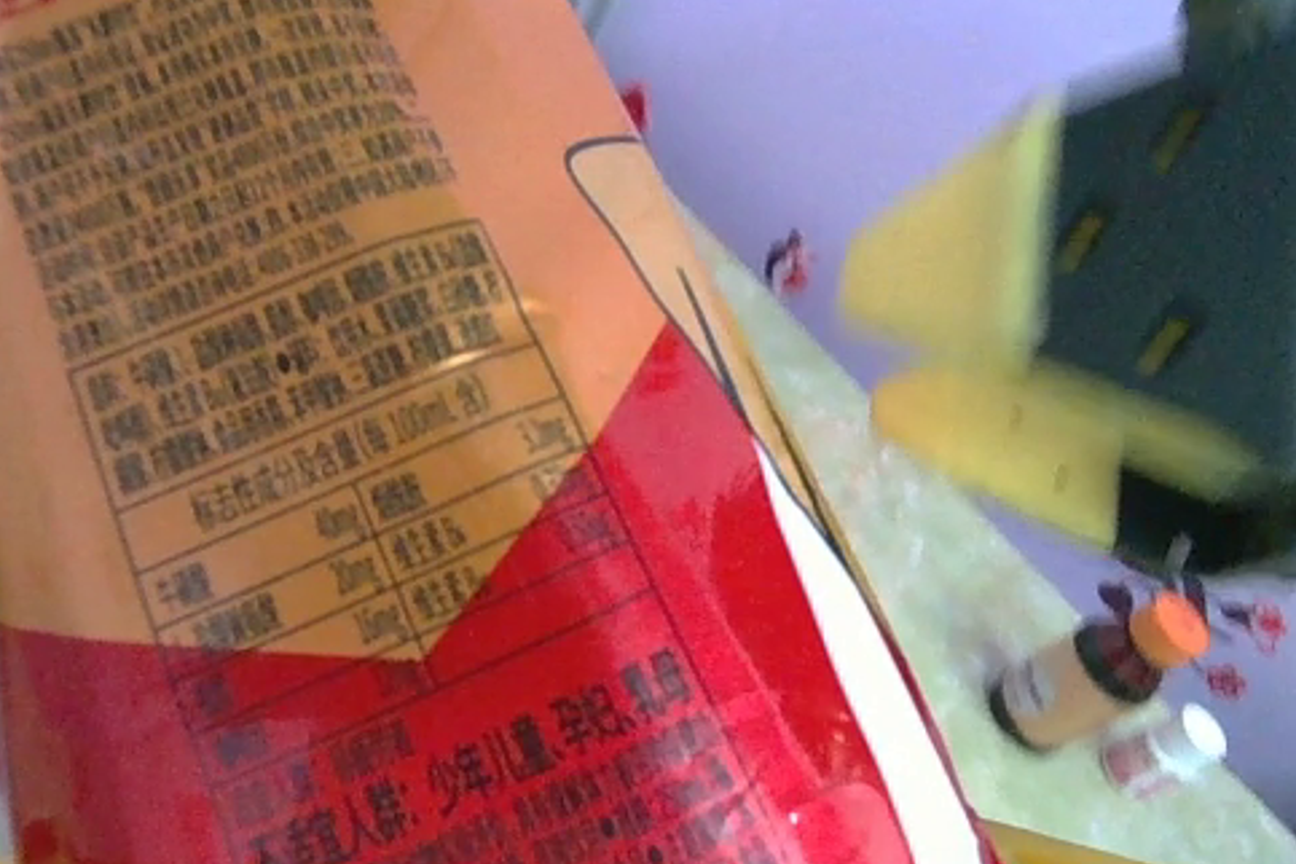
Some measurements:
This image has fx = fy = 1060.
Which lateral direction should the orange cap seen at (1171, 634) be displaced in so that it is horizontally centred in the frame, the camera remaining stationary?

left

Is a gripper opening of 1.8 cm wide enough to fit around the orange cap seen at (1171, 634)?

no

